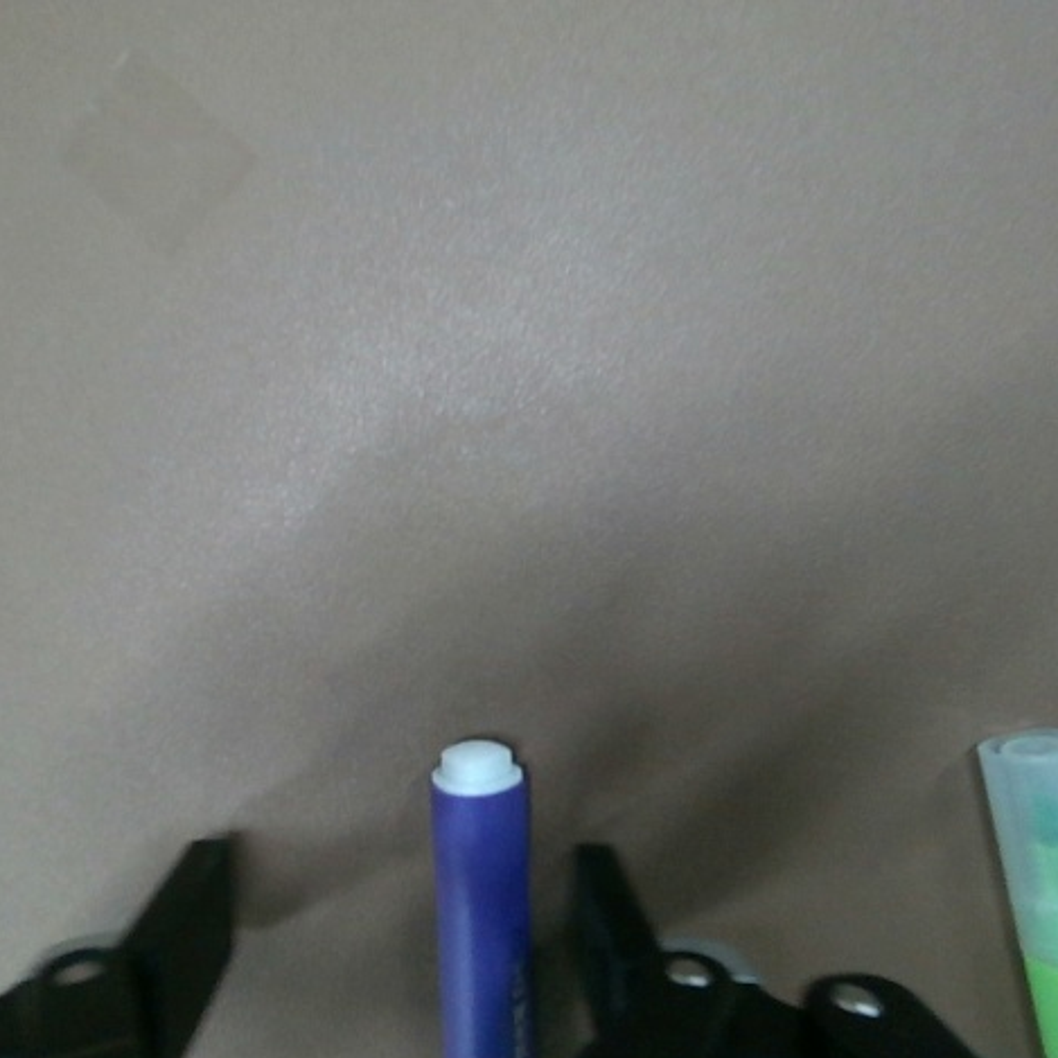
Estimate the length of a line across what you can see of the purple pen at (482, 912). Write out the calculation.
True size ≈ 1.4 cm
Edge pixels: (439, 914), (529, 910)
Size in pixels = √((529 − 439)² + (914 − 910)²) = 90 px
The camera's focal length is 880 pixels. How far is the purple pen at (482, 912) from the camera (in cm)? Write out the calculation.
Distance from the camera = focal length × true size / size in pixels = 880 × 1.4 / 90 = 13.7 cm
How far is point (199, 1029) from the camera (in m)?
0.138
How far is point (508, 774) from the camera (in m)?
0.137
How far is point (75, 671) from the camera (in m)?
0.149
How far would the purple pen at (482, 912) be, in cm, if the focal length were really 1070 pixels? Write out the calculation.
Distance from the camera = focal length × true size / size in pixels = 1070 × 1.4 / 90 = 16.6 cm
